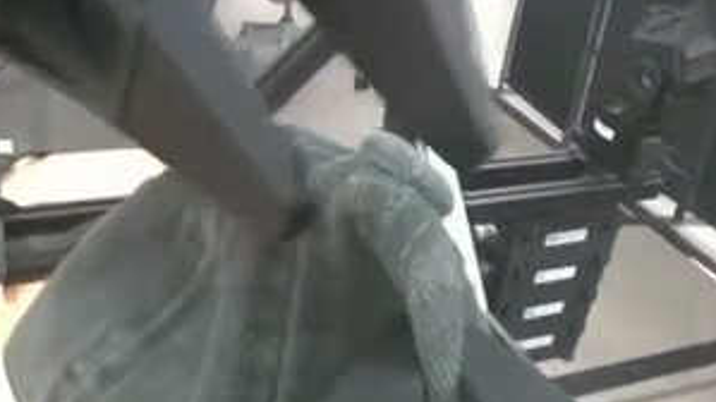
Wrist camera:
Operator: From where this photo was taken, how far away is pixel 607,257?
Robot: 76.4 centimeters
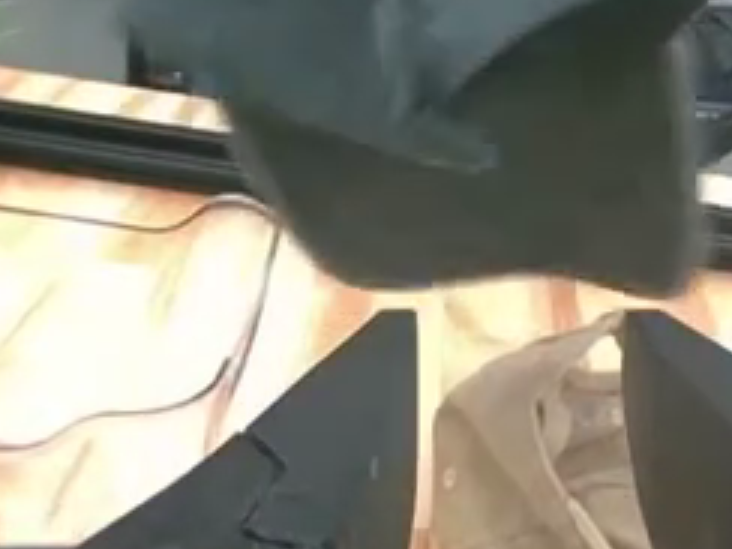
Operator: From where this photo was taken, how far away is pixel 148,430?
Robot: 48.2 centimeters
